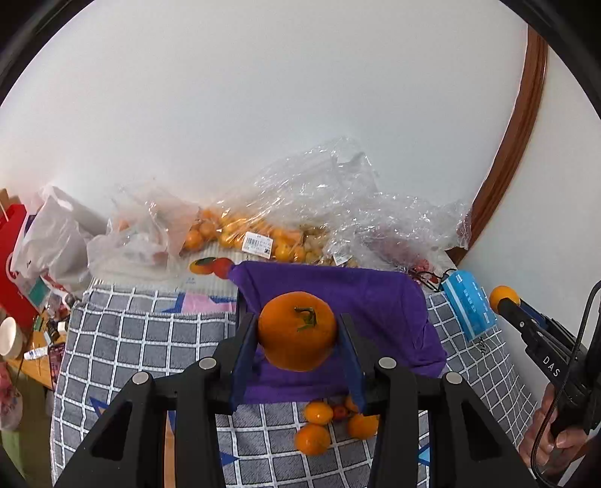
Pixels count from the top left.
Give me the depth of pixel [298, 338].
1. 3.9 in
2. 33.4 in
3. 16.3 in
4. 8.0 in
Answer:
1
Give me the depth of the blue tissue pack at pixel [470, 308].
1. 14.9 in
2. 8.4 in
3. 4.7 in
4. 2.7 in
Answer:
1
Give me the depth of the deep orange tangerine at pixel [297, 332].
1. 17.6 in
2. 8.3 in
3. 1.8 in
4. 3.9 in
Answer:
4
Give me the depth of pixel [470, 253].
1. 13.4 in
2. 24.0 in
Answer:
2
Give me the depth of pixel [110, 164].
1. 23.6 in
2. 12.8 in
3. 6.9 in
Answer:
2
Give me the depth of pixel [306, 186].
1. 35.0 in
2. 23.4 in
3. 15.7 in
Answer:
3
